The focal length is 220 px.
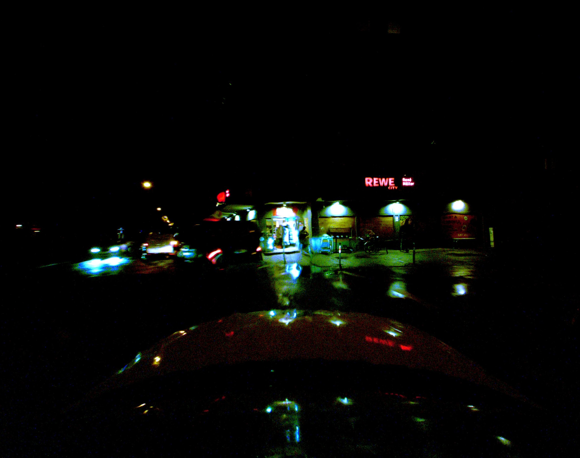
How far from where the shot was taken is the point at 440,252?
12.9 meters

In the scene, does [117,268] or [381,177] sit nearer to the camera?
[117,268]

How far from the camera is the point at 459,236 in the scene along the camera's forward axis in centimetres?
1558

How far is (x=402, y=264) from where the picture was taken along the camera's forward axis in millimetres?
9165

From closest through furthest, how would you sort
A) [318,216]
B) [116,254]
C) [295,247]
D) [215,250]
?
1. [215,250]
2. [318,216]
3. [295,247]
4. [116,254]

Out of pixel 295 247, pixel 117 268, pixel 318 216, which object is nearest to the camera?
pixel 117 268

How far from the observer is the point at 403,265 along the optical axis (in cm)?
905

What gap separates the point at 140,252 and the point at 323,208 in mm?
14828

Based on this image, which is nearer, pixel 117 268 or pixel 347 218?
pixel 117 268

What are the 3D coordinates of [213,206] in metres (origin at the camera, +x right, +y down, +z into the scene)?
(-11.40, -2.92, 30.62)

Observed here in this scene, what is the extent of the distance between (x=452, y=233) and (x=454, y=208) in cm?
178

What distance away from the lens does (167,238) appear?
50.1ft

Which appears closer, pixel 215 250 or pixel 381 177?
pixel 215 250

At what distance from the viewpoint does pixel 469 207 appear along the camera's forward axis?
15.7m

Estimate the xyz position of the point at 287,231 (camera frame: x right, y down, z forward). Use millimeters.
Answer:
(-541, 276, 18415)

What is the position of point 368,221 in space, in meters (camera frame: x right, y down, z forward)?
(5.19, -0.46, 15.15)

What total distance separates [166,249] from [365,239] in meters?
13.5

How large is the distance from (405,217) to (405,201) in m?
1.11

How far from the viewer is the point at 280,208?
15.7 m

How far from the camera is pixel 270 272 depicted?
15347mm

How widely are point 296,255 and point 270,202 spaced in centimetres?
453

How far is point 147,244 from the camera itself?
47.7ft

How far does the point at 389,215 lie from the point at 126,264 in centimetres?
1635
